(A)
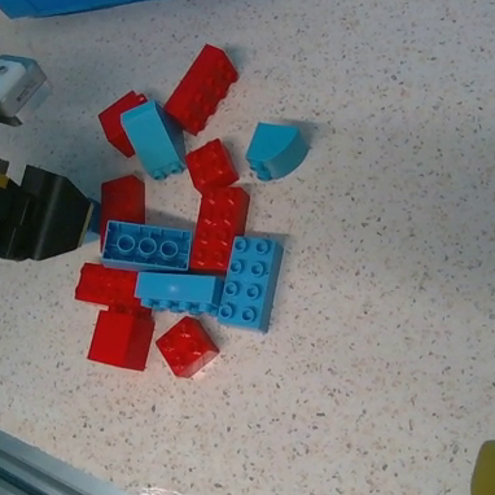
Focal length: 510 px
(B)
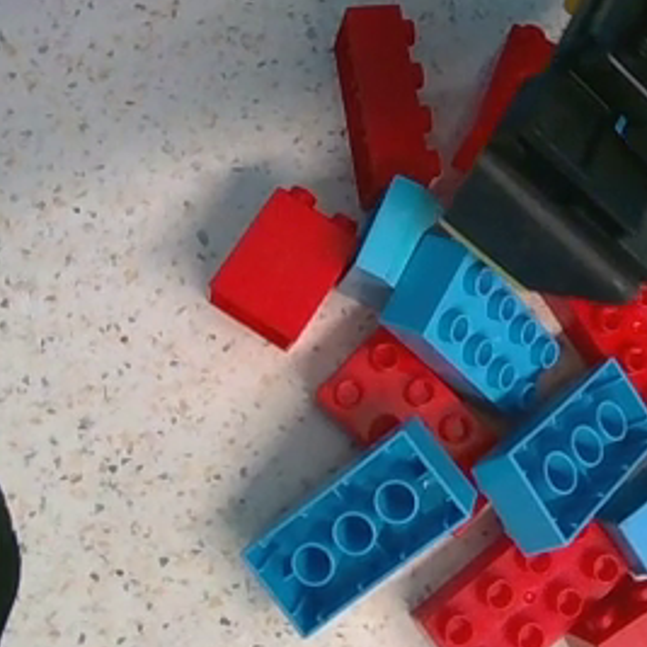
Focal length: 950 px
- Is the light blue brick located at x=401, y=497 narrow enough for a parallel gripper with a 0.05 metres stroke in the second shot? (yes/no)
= Yes
